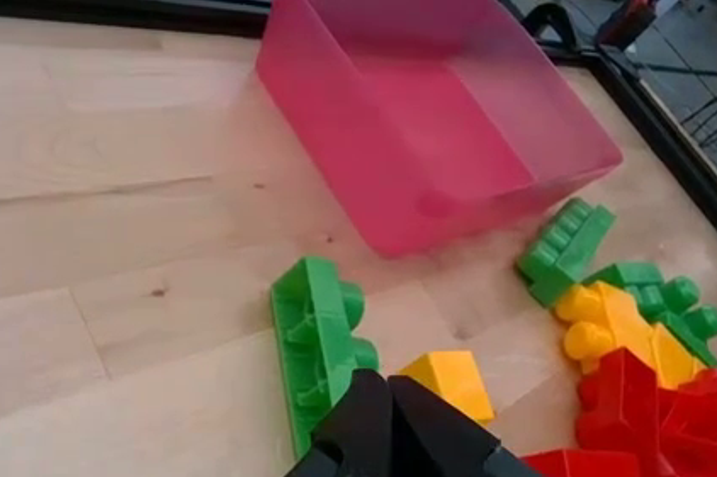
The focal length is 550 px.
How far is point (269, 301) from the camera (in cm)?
27.7
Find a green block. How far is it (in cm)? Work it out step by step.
Location: (553, 262)
Endpoints: (541, 230), (587, 267)
Size in pixels = sqrt((587 - 541)**2 + (267 - 230)**2) = 59 px
Actual size ~ 4.2 cm
Depth = focal length * actual size / size in pixels = 550 * 4.2 / 59 = 39.2 cm
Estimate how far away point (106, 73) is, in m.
0.300
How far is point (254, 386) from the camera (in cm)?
24.9
